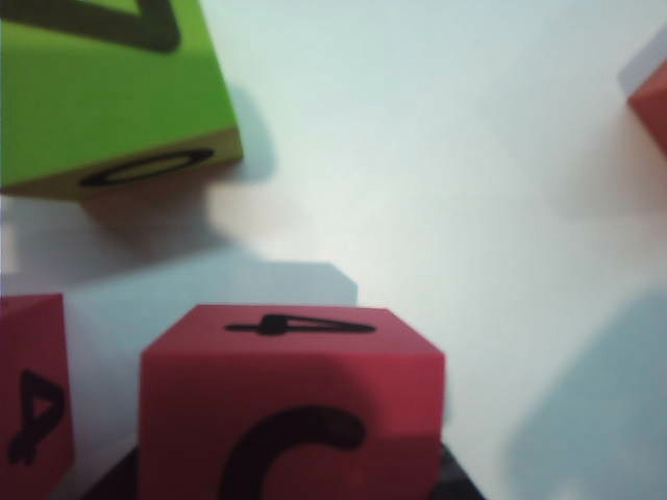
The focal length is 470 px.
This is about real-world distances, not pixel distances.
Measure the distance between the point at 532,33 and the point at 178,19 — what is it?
11.6cm

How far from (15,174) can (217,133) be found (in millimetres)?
37

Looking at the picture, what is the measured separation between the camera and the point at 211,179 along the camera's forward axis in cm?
14.2

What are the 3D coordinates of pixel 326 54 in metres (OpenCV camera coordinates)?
(-0.005, -0.060, 0.145)

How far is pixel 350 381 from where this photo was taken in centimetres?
8.1

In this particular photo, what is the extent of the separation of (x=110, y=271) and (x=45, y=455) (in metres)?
0.051

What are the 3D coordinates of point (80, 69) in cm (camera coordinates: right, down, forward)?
(-4.8, -3.4, 8.8)

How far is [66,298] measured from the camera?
0.453ft

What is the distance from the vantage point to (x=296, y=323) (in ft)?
0.341

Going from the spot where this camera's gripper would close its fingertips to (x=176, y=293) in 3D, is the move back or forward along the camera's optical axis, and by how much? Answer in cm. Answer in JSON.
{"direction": "forward", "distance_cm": 4.8}

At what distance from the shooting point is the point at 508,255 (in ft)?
0.526

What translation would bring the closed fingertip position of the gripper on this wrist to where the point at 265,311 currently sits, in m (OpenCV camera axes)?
(-0.010, -0.023, 0.022)

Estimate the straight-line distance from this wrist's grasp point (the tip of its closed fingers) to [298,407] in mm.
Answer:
19

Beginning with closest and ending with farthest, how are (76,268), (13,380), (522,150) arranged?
(13,380) < (76,268) < (522,150)

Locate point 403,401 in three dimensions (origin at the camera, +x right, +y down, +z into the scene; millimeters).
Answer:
(11, 26, 82)

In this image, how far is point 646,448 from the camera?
0.578ft

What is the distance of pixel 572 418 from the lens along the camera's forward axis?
6.68 inches

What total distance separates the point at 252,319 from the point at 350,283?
50 millimetres

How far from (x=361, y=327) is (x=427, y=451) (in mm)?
30

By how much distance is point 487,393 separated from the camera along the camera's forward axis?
163 mm

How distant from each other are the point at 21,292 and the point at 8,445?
47 mm

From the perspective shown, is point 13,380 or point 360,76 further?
point 360,76

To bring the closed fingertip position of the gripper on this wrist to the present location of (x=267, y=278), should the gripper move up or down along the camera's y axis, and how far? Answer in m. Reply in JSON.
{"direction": "up", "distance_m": 0.029}

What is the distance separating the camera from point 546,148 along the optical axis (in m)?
0.159

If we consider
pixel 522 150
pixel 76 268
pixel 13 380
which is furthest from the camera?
pixel 522 150

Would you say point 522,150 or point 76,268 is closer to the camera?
point 76,268
